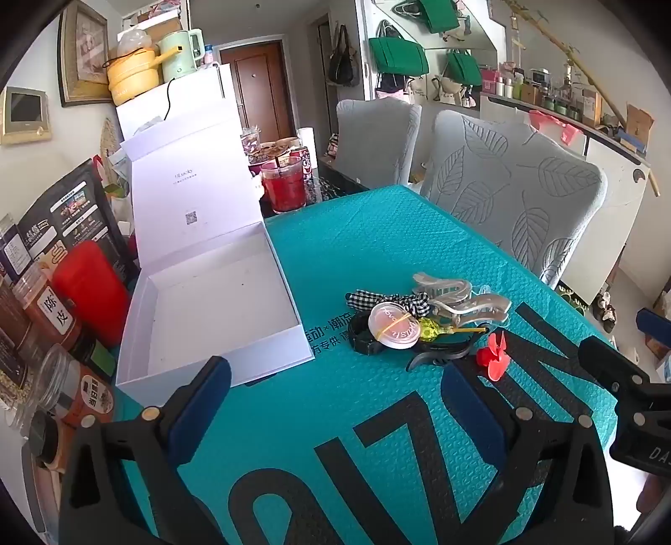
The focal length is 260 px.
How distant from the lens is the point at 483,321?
25.1cm

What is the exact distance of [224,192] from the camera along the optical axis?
368mm

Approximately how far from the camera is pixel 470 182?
49.9cm

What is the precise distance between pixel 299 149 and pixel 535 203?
0.58 metres

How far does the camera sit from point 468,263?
1.129ft

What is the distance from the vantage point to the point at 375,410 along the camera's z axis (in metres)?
0.22

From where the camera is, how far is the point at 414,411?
210mm

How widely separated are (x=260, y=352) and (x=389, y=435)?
0.464 feet

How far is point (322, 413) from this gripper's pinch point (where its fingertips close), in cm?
12.5

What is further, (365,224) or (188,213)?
(365,224)

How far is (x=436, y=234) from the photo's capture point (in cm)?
39.9

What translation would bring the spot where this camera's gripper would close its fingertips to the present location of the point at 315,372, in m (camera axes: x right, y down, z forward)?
(-0.019, 0.056, 0.123)

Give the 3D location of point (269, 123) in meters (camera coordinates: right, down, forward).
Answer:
(-0.996, -2.444, 3.304)

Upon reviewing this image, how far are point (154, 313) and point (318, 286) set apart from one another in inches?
10.45

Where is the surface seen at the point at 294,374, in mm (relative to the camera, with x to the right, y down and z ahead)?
(-41, 94, 253)

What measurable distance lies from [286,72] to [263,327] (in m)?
3.99

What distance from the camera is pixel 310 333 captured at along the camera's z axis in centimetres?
29.1

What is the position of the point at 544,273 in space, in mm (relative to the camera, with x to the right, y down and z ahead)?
(423, -21, 388)

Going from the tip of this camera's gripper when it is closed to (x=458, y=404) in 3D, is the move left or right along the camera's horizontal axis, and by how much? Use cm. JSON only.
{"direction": "right", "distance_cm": 4.7}

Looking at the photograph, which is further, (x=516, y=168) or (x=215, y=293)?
(x=516, y=168)

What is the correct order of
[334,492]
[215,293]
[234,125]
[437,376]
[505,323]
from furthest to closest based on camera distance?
1. [234,125]
2. [215,293]
3. [505,323]
4. [437,376]
5. [334,492]

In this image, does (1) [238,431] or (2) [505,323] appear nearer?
(1) [238,431]

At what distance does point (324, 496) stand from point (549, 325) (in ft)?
1.06

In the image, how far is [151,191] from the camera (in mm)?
344

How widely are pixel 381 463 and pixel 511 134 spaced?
656mm

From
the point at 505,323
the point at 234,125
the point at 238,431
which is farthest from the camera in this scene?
the point at 234,125

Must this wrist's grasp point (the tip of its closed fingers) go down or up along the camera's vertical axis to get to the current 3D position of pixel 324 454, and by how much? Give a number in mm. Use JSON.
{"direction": "down", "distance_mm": 115}
